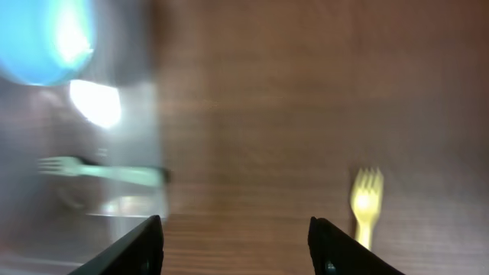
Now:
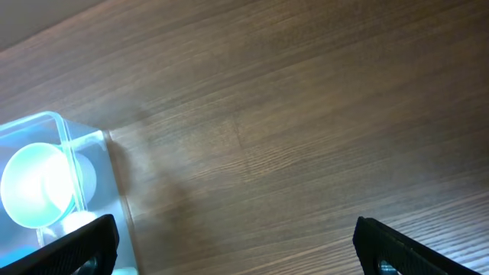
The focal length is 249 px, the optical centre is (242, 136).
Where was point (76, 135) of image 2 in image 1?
out of view
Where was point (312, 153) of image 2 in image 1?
[465, 83]
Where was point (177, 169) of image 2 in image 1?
[241, 55]
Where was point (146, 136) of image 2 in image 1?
out of view
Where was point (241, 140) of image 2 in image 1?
[356, 33]
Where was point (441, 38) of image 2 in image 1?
out of view
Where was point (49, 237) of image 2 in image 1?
[51, 105]
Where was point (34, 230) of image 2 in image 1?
[33, 90]
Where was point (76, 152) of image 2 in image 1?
out of view
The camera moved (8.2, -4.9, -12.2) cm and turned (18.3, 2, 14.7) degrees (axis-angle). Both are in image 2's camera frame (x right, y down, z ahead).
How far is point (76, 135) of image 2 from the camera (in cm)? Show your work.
Same point in image 1: out of view, so can't triangulate
Depth ~ 34.5 cm
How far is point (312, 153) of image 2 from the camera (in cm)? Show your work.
Same point in image 1: (465, 83)
Lens distortion: small
Without the rotation = (465, 83) rotated by (-18.3, -2, -14.7) degrees = (430, 113)
Parallax in x = 430 - 312 = 118 px
Pixels from centre = 430 - 242 = 188 px
Depth = (focal length * move right - pixels from centre * move ahead) / parallax = (249 * 8.2 - 188 * (-12.2)) / 118 = (2041.8 - (-2293.6)) / 118 = 4335.4 / 118 = 36.7 cm
